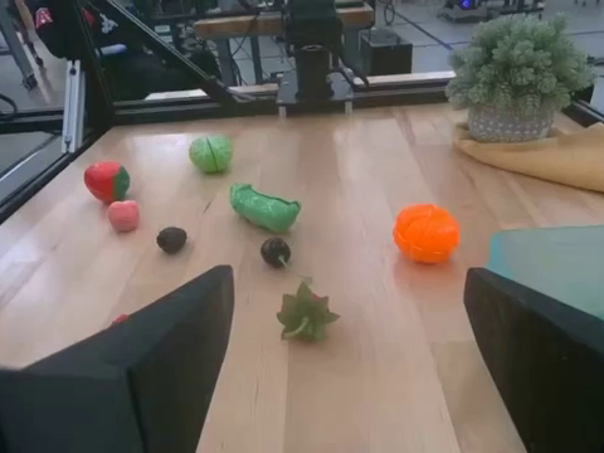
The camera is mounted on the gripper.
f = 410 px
- the pea pod left-right relation to gripper: left
- jaw tips to the pea pod forward along the tool axis (cm): 26
